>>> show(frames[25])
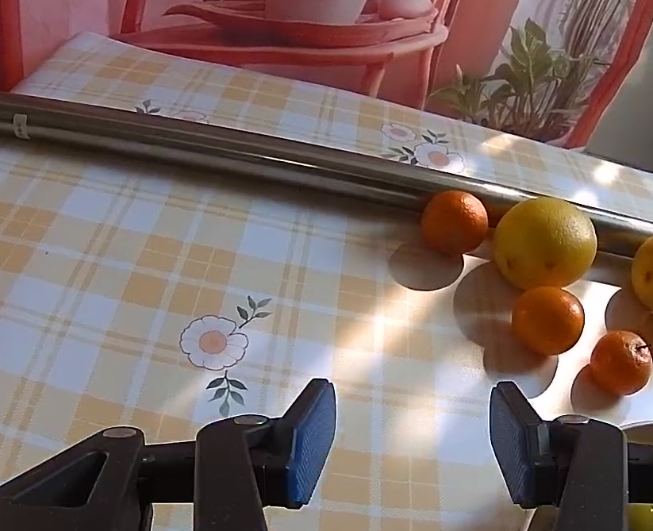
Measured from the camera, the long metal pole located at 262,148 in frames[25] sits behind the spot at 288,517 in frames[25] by 0.130 metres.
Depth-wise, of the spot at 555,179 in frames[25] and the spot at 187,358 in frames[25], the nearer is the spot at 187,358 in frames[25].
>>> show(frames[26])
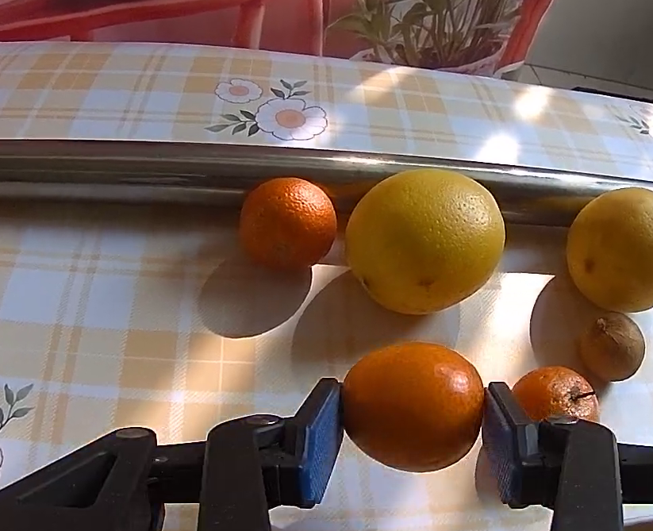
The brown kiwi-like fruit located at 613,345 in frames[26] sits 0.211 metres from the camera.
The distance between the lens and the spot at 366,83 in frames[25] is 0.707 metres.
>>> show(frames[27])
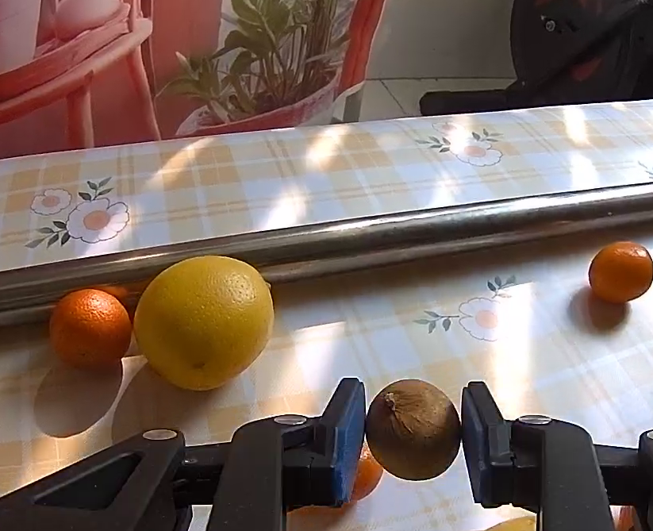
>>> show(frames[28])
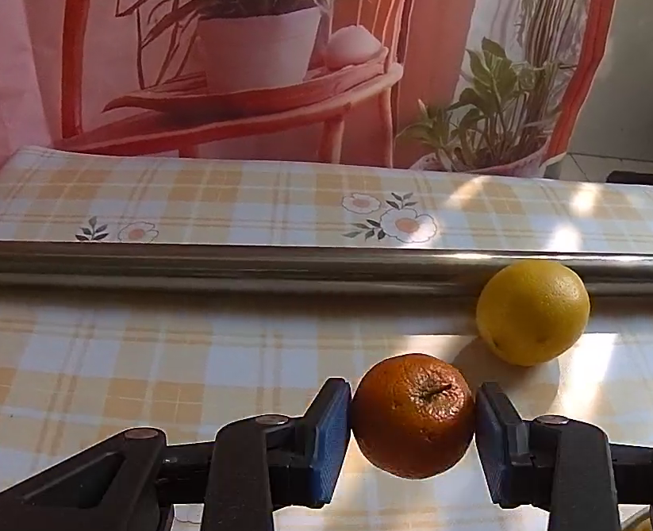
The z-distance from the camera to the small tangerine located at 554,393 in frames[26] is 0.184 metres.
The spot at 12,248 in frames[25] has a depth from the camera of 0.282 metres.
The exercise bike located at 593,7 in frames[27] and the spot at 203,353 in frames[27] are 1.183 metres apart.
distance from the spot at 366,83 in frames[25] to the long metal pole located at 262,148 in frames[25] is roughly 0.404 metres
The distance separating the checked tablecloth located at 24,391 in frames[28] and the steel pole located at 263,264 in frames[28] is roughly 0.146 metres.
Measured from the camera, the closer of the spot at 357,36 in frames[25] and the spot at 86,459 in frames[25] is the spot at 86,459 in frames[25].
